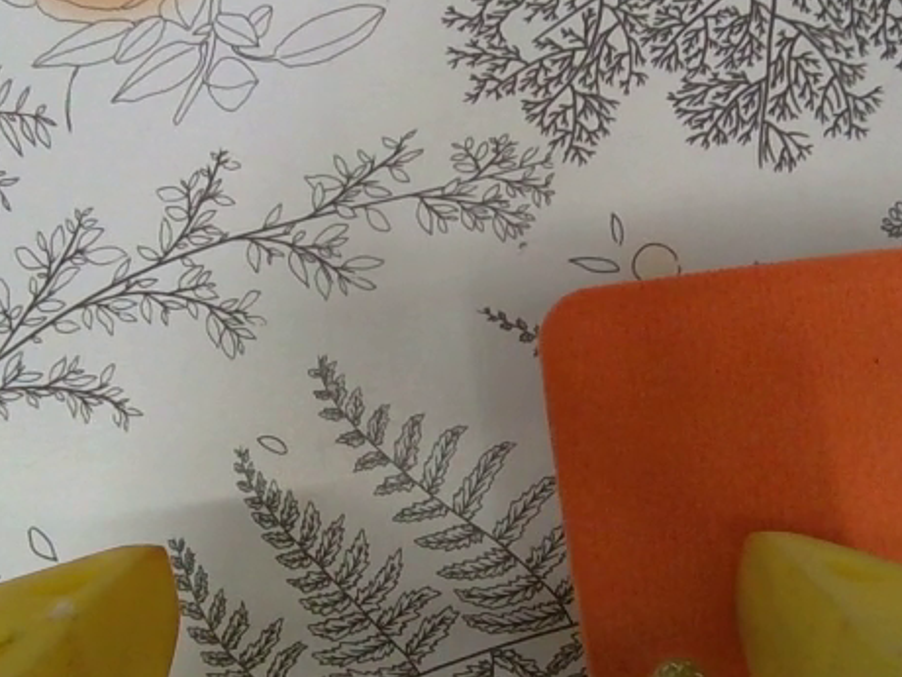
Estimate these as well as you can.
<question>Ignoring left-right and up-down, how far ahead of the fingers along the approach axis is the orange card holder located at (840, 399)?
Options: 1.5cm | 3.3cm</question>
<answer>1.5cm</answer>
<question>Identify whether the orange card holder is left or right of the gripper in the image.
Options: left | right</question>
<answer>right</answer>
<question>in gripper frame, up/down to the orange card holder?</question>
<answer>1.6cm up</answer>
